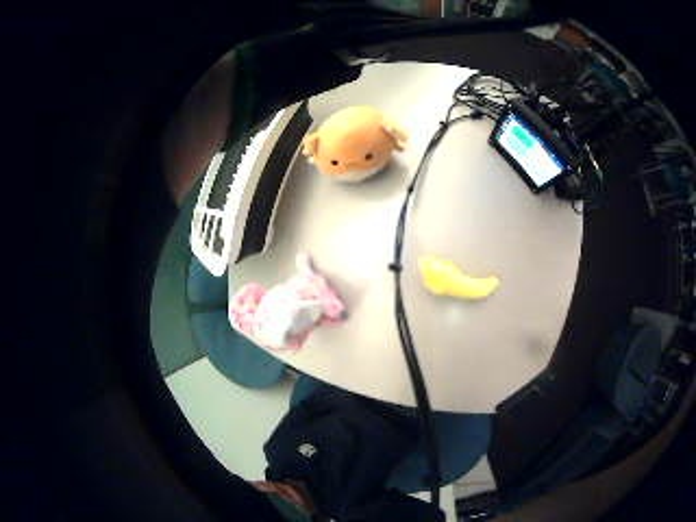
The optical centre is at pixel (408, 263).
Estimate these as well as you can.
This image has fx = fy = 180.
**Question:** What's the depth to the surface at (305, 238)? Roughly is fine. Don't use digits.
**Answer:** twenty-six centimetres

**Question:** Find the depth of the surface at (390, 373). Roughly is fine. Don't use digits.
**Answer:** twenty-four centimetres

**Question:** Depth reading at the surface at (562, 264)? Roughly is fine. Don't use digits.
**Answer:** twenty-four centimetres

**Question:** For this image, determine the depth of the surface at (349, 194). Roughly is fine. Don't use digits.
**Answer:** twenty-seven centimetres

